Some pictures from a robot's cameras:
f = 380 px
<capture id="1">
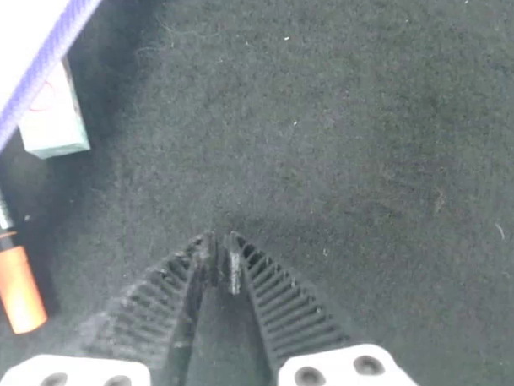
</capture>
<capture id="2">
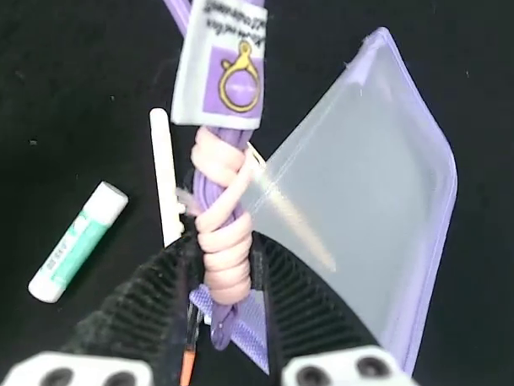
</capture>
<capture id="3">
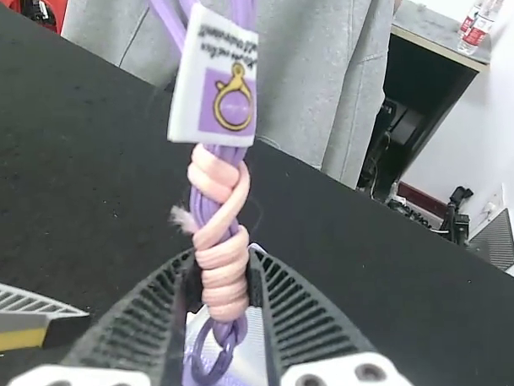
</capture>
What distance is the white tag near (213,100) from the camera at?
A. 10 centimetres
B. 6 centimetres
A. 10 centimetres

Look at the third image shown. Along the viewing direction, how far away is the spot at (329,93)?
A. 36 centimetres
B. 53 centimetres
B. 53 centimetres

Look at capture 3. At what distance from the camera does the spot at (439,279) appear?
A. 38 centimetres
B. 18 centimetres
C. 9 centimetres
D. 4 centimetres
A. 38 centimetres

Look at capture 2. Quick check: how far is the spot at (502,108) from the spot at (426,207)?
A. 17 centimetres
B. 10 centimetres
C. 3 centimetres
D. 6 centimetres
B. 10 centimetres

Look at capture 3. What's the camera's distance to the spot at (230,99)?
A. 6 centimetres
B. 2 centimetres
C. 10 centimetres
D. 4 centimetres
C. 10 centimetres

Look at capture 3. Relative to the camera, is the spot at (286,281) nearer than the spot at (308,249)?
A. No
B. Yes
B. Yes

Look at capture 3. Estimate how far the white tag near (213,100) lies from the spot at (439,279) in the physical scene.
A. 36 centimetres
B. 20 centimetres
A. 36 centimetres

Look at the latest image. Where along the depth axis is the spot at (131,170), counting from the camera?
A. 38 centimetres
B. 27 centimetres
A. 38 centimetres

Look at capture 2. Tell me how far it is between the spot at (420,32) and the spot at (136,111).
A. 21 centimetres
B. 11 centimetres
A. 21 centimetres

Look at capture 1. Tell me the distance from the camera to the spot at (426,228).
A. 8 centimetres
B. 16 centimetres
B. 16 centimetres

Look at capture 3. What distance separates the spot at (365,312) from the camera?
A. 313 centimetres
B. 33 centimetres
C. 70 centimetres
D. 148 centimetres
B. 33 centimetres

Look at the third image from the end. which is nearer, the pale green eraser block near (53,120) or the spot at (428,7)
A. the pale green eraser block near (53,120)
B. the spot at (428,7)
A. the pale green eraser block near (53,120)

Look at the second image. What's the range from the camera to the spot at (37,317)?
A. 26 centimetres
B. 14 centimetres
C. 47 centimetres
A. 26 centimetres

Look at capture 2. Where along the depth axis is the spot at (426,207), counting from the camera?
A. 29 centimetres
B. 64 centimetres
A. 29 centimetres

